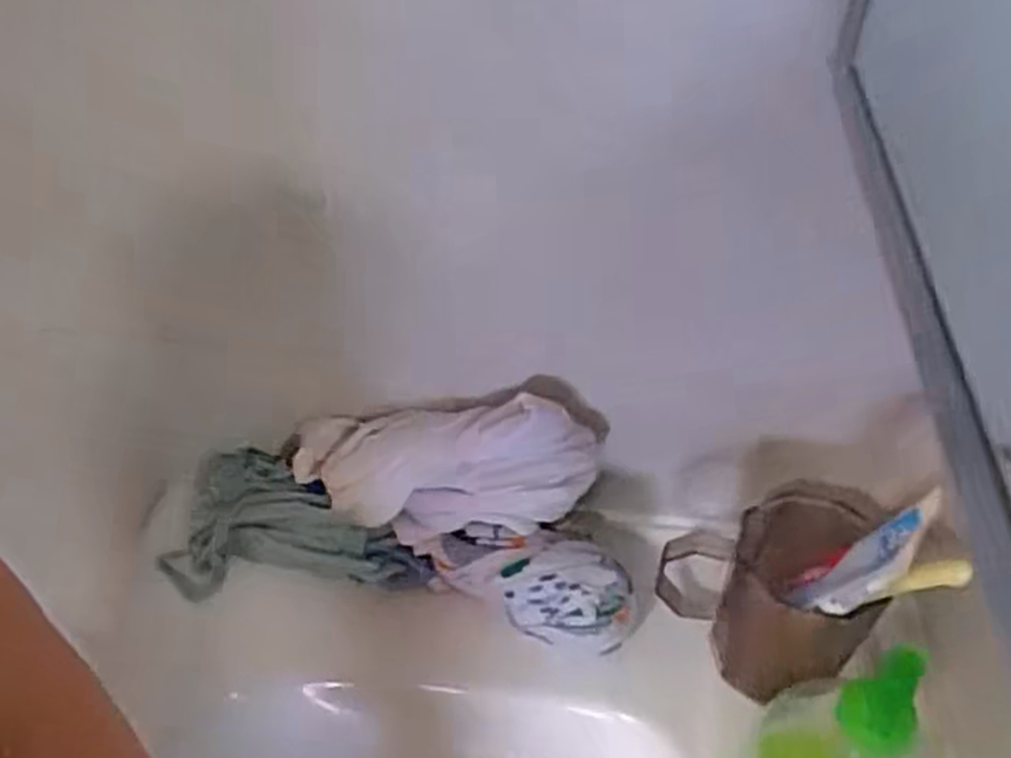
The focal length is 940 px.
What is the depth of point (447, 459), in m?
0.526
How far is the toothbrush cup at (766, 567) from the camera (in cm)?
52.1
